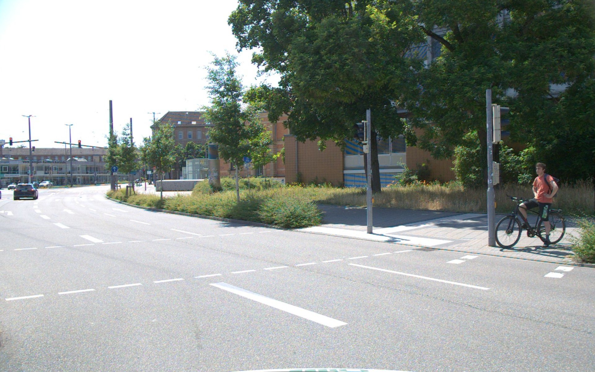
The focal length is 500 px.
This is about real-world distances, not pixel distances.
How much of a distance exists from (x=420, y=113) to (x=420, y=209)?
12.6 feet

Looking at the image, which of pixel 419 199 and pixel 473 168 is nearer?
pixel 419 199

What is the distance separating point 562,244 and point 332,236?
6102 millimetres

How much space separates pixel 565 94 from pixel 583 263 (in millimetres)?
12205

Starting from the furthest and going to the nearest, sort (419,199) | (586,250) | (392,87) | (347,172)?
(347,172) > (419,199) > (392,87) > (586,250)

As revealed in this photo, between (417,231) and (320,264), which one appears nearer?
(320,264)

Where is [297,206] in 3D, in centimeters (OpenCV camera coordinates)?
(-18, 80, 1768)

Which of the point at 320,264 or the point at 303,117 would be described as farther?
the point at 303,117

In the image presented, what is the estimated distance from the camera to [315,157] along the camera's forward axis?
4336 centimetres

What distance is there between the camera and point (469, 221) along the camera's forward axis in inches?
635

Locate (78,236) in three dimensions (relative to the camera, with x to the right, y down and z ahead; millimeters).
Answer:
(-6798, 1541, 15182)

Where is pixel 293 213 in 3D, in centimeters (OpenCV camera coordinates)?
(-31, 100, 1742)

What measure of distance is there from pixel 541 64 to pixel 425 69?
4.59 metres

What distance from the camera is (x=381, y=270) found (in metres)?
9.03

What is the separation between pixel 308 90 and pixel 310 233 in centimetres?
733

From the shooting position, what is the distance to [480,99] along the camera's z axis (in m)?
18.8

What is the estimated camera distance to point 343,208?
76.5 ft

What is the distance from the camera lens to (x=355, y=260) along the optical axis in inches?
397

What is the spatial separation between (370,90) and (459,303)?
15.7 m

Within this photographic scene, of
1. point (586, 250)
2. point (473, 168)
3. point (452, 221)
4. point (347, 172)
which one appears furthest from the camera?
point (347, 172)

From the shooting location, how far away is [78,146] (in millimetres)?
58184

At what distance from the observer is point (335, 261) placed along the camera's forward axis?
998cm

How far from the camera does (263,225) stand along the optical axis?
18.4 metres
